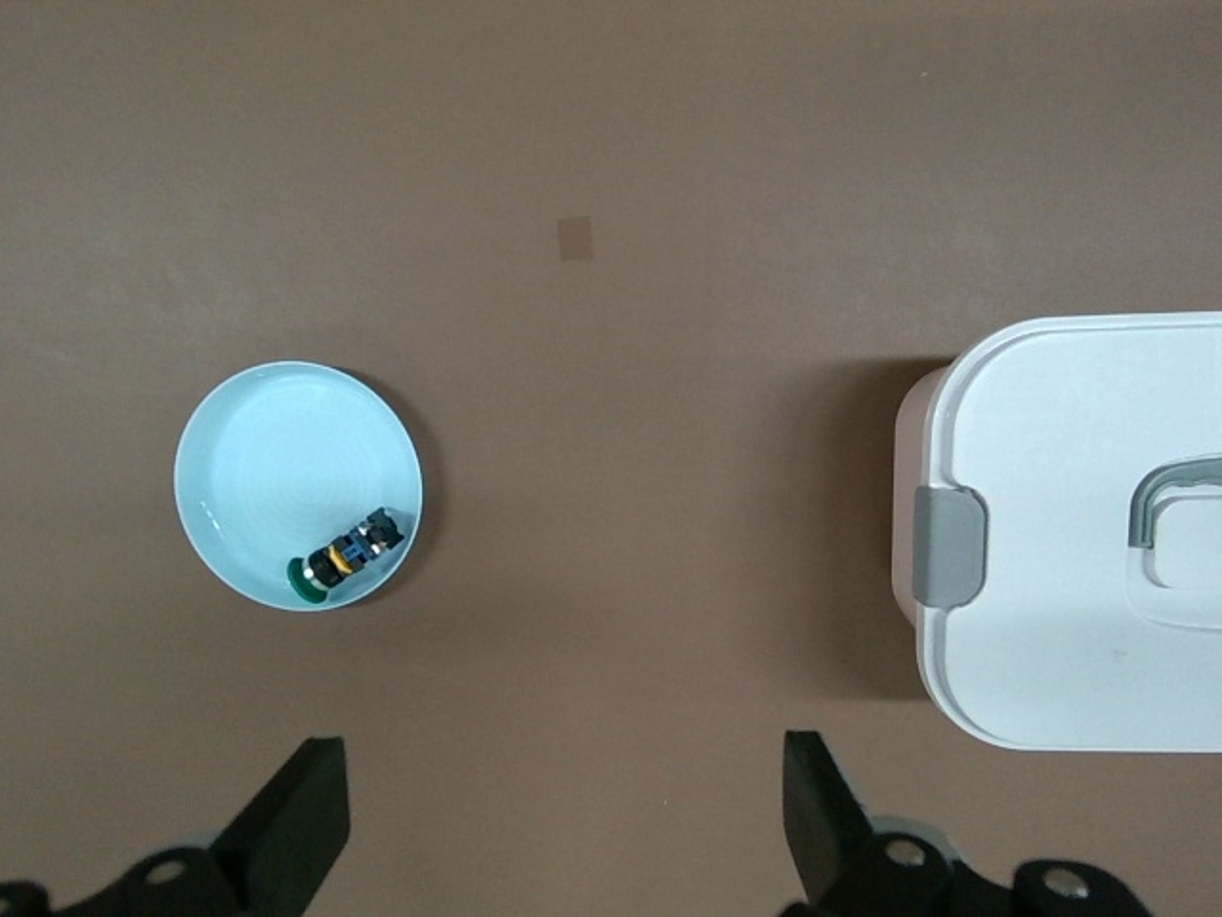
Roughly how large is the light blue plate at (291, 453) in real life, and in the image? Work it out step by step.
Physical size ≈ 18.3 cm
Edge pixels: (297, 363), (297, 610)
Size in the image = 610 − 363 = 247 px
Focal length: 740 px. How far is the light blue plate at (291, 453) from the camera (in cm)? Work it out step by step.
Distance = focal length × physical size ÷ size in the image = 740 × 18.3 ÷ 247 = 54.8 cm
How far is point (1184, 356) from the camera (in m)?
0.375
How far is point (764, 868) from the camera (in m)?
0.584
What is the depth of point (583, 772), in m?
0.580
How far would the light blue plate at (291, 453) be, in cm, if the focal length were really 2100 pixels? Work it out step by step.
Distance = focal length × physical size ÷ size in the image = 2100 × 18.3 ÷ 247 = 155.6 cm
